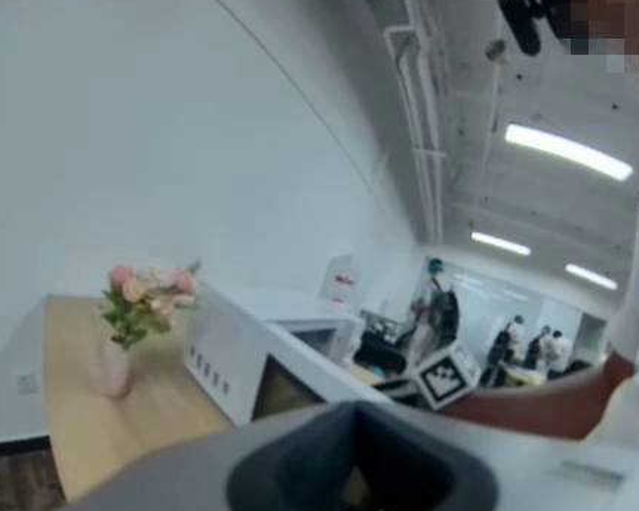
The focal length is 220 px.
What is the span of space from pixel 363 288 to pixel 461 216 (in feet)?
12.20

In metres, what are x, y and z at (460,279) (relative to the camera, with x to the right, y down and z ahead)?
(3.252, 0.473, 4.538)

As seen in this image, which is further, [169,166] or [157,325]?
[169,166]

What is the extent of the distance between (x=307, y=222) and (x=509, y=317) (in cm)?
494.7

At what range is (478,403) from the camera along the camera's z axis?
0.23 meters

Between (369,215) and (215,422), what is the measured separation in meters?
2.49

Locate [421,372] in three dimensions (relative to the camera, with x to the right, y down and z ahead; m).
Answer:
(0.138, 0.158, 0.255)

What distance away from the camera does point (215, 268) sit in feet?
3.88

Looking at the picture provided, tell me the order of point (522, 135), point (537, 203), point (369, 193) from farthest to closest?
1. point (537, 203)
2. point (369, 193)
3. point (522, 135)

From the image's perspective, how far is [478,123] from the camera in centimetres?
249.5

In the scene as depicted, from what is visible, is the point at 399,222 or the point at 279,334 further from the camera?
the point at 399,222

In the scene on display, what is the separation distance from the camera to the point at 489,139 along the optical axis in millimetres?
1809

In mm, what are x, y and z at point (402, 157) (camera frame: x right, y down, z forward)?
(1130, -1421, 2967)

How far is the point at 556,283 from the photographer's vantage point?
3.37 m

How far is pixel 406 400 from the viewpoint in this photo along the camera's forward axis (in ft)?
0.87

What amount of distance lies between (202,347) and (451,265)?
5431mm

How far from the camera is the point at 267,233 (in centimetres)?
143.5

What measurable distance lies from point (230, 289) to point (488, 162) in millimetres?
4090

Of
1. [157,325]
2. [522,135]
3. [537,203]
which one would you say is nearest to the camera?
[157,325]

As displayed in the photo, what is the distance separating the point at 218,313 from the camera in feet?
1.53

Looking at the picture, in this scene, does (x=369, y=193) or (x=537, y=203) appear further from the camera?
(x=537, y=203)

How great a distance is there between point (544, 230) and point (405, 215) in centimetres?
292.8

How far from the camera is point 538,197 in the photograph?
9.305ft
